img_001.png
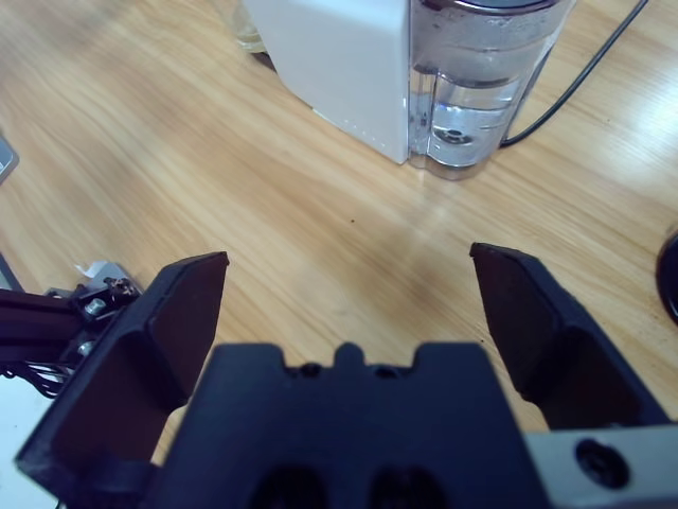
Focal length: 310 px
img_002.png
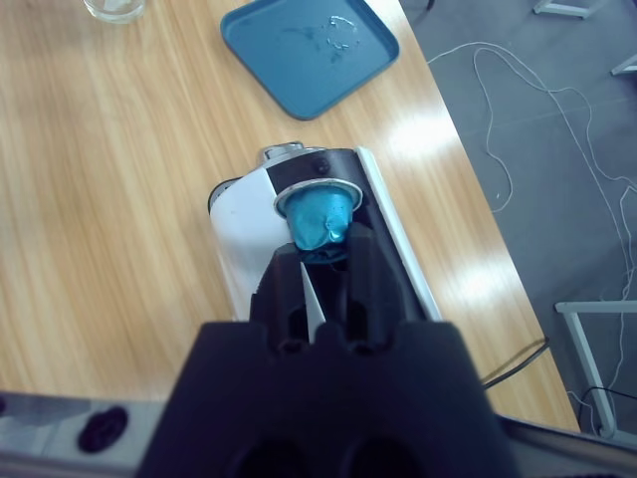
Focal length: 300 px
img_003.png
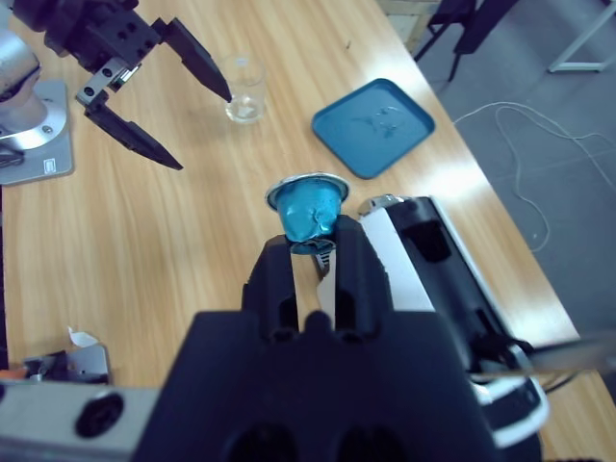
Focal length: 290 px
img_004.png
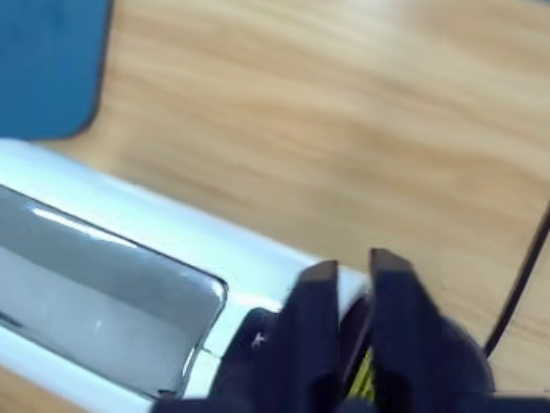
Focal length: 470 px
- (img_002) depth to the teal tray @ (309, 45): 16 inches
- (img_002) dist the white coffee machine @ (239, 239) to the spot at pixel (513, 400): 18 inches
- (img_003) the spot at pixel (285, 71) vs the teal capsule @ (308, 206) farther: the spot at pixel (285, 71)
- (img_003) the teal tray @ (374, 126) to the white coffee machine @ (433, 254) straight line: 16 inches
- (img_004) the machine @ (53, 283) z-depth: 8 inches
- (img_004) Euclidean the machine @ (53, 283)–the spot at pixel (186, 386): 3 inches
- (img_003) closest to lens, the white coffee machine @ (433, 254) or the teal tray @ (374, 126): the white coffee machine
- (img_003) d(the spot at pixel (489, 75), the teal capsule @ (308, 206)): 102 inches
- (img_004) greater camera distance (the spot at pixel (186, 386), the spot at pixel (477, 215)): the spot at pixel (477, 215)
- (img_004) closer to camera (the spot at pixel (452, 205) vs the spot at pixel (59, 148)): the spot at pixel (452, 205)
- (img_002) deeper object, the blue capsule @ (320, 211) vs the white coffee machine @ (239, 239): the white coffee machine
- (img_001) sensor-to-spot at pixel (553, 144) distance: 12 inches
